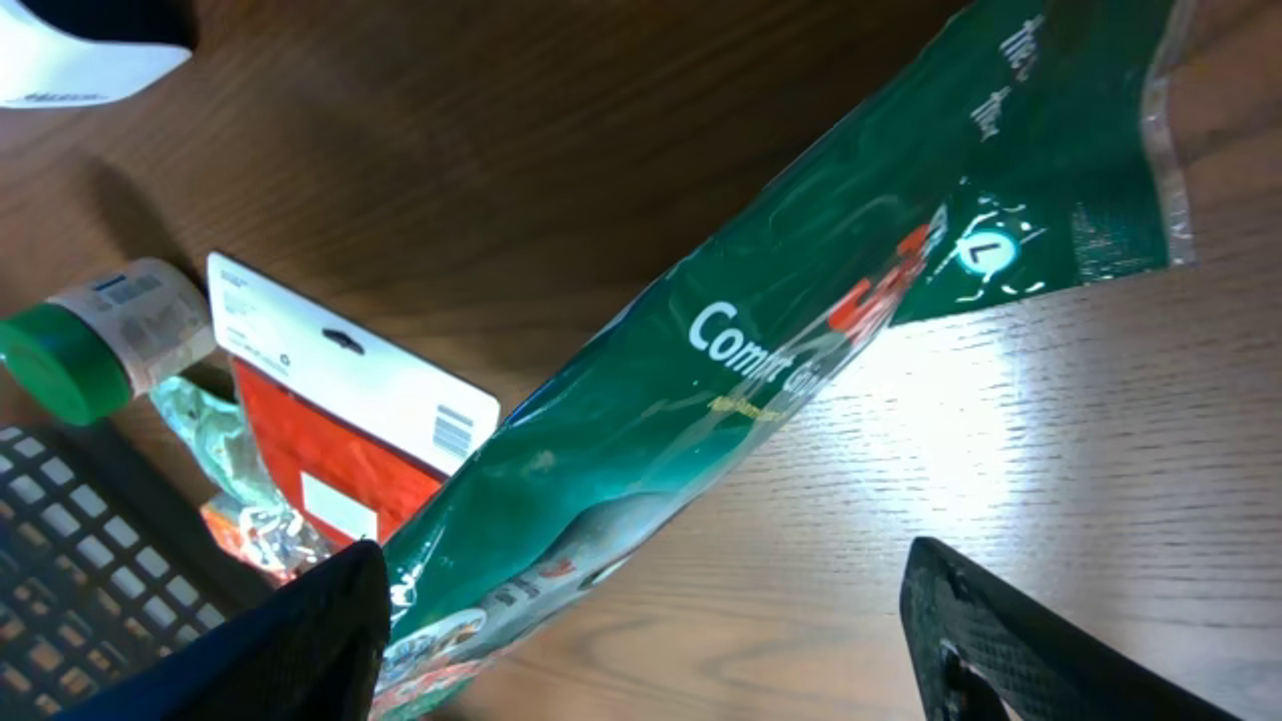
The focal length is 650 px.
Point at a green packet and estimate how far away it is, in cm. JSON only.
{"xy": [986, 193], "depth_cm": 17.9}
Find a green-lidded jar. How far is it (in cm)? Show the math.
Position in the image: (117, 333)
Edge pixels: (83, 284), (135, 395)
Span in pixels = √((135 − 83)² + (395 − 284)²) = 123 px
Physical span ≈ 6.5 cm
Distance = focal length × physical span ÷ span in pixels = 650 × 6.5 ÷ 123 = 34.3 cm
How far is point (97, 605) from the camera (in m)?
0.527
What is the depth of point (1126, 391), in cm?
19.9
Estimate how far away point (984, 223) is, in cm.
18.4
